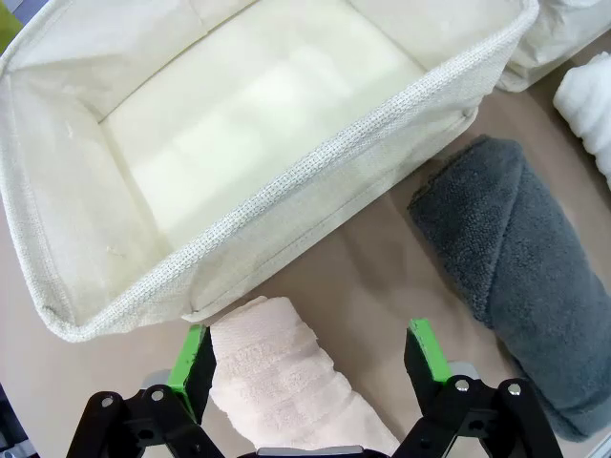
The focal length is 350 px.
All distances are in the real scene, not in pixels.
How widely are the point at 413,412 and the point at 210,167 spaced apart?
238 mm

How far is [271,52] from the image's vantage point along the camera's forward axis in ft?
0.849

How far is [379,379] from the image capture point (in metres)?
0.226

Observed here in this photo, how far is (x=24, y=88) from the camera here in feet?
0.566

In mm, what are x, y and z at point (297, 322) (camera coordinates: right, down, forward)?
(-4, 51, 195)

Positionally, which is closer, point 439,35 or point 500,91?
point 439,35

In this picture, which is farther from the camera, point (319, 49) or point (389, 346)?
point (319, 49)

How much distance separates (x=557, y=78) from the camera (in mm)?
228

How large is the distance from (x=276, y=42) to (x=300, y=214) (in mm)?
181

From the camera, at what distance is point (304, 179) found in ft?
0.370

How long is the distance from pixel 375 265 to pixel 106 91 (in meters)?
0.262

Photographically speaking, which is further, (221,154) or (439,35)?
(221,154)

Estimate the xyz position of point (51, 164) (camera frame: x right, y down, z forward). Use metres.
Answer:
(-0.160, -0.044, 0.174)

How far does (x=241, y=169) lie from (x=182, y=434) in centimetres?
20.3

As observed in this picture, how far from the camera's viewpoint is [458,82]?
0.119 metres

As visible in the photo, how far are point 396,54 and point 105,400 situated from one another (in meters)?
0.285

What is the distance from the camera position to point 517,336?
171mm

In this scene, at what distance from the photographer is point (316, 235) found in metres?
0.236

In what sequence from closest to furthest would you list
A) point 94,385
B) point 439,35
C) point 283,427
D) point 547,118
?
point 283,427, point 439,35, point 547,118, point 94,385

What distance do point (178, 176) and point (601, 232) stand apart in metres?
0.352

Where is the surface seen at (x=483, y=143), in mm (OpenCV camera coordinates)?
(100, -51, 172)

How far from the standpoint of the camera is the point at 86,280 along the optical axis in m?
0.153

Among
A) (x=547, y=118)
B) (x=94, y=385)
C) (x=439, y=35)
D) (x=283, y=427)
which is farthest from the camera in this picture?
(x=94, y=385)
